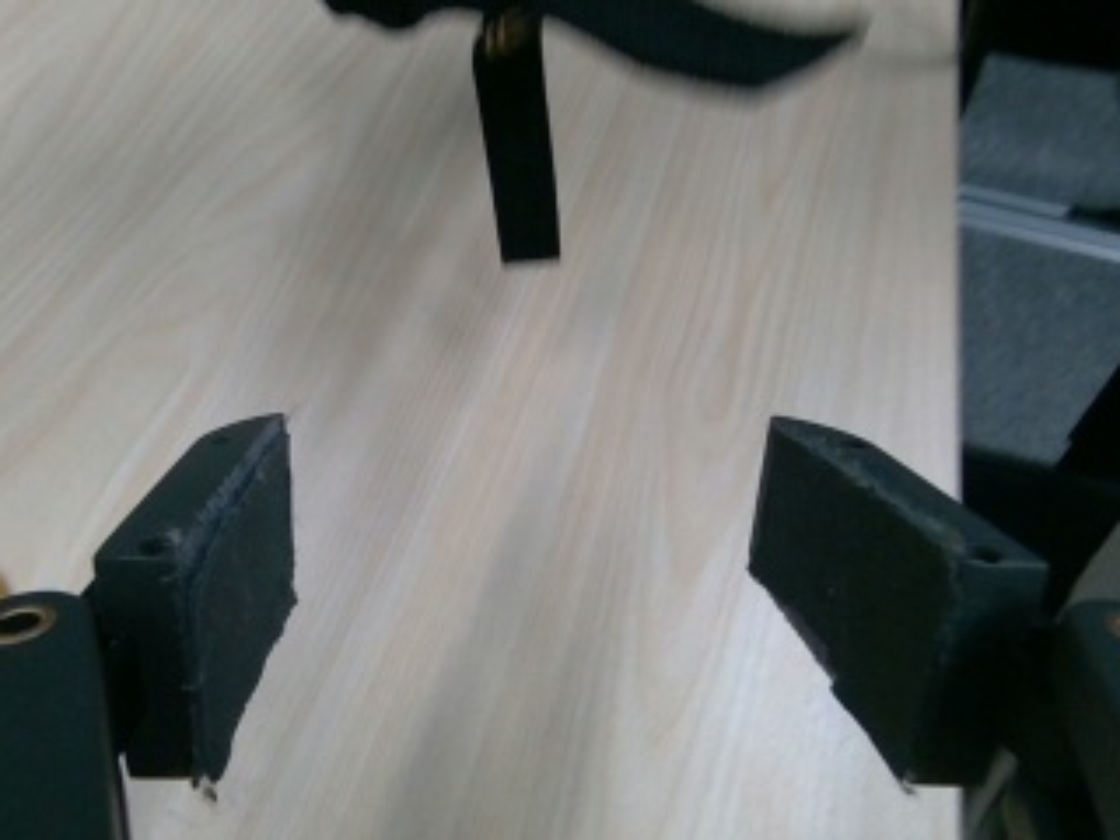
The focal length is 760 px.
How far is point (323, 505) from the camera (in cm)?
21.5
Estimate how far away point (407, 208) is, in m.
0.281
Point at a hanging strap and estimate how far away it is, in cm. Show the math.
Pixel: (519, 159)
Edge pixels: (486, 137), (549, 132)
Size in the image = √((549 - 486)² + (137 - 132)²) = 63 px
Actual size ≈ 1.6 cm
Depth = focal length · actual size / size in the image = 760 · 1.6 / 63 = 19.3 cm
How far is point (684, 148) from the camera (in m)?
0.301
